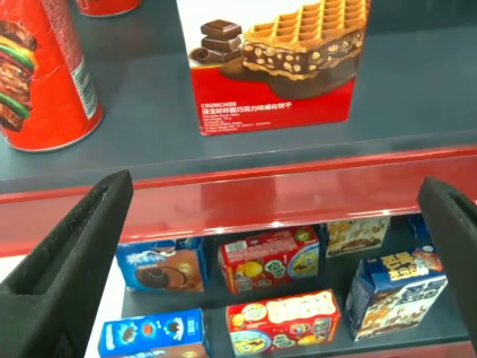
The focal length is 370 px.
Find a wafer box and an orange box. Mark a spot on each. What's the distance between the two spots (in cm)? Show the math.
Wafer box: pixel (274, 50), depth ≈ 18.7 cm
Orange box: pixel (276, 323), depth ≈ 46.0 cm
Gap across the image ≈ 22.5 cm
Depth gap = 46.0 − 18.7 = 27.3 cm
Straight-line distance = √(gap across the image² + depth gap²) = √(22.5² + 27.3²) = 35.4 cm
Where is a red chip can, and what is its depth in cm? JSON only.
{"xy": [6, 40], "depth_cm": 18.1}
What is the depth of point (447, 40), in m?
0.28
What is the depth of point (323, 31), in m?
0.18
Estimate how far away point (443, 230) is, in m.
0.11
